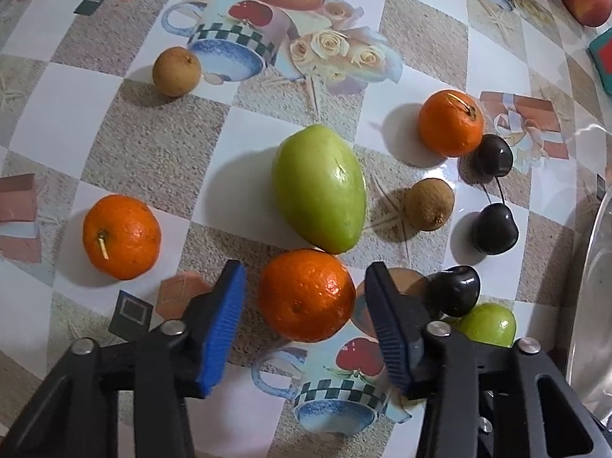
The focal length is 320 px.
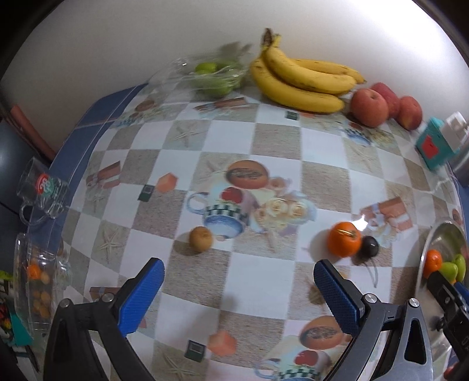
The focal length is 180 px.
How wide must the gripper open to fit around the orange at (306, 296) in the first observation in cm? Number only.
3.7
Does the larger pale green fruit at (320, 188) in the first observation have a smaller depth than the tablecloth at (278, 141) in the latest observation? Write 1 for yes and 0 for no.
1
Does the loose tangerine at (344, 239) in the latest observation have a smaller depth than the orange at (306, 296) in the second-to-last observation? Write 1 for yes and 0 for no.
0
